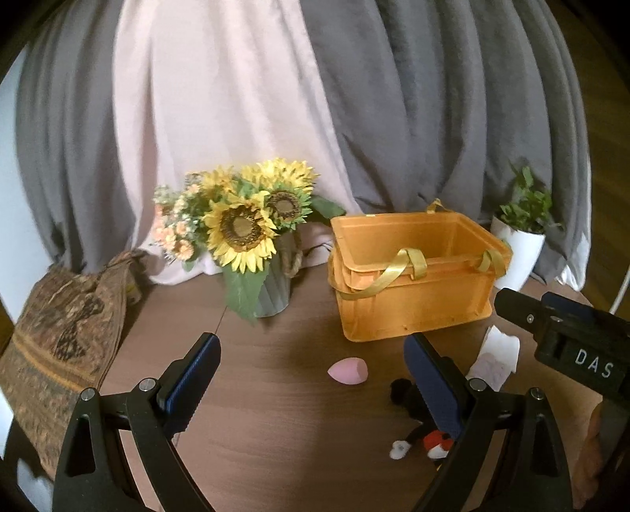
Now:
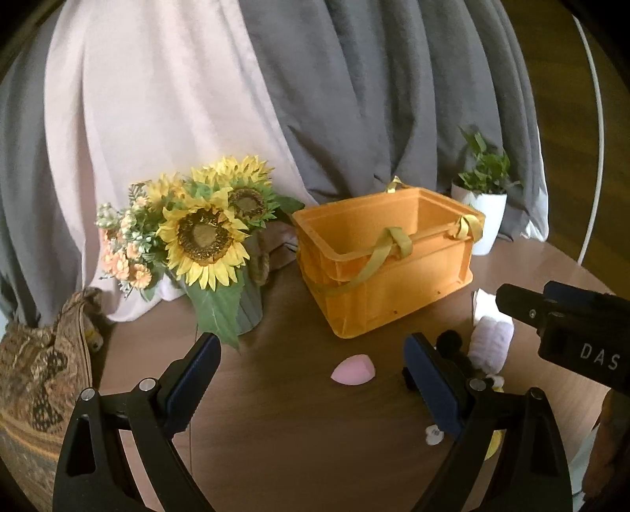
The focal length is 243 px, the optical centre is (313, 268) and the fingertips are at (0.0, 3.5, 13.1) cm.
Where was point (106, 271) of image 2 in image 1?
[155, 240]
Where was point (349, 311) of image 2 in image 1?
[359, 317]
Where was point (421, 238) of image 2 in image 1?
[439, 263]
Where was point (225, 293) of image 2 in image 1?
[251, 278]
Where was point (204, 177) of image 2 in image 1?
[252, 176]
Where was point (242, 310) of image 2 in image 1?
[268, 296]
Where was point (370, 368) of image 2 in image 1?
[363, 372]
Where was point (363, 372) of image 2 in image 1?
[355, 374]
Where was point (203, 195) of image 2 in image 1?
[246, 193]
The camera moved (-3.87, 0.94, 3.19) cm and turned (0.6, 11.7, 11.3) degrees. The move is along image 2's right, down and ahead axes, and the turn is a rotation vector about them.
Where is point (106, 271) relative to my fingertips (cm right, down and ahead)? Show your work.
In image 1: (155, 240)
Lens distortion: too large to triangulate
Depth ≈ 20.1 cm
Right of the camera ≈ -23.5 cm
Down from the camera ≈ 0.4 cm
From the fingertips = (right, down, depth) - fingertips = (-23.5, 0.4, 20.1) - (0.0, 3.5, 13.1) = (-23.5, -3.1, 7.0) cm
Between the fingers? no
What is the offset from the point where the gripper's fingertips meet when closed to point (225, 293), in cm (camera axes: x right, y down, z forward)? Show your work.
In image 1: (251, 278)
Lens distortion: too large to triangulate
Depth ≈ 24.0 cm
Right of the camera ≈ -9.1 cm
Down from the camera ≈ 2.6 cm
From the fingertips = (right, down, depth) - fingertips = (-9.1, 2.6, 24.0) - (0.0, 3.5, 13.1) = (-9.1, -0.9, 10.9) cm
Between the fingers? no
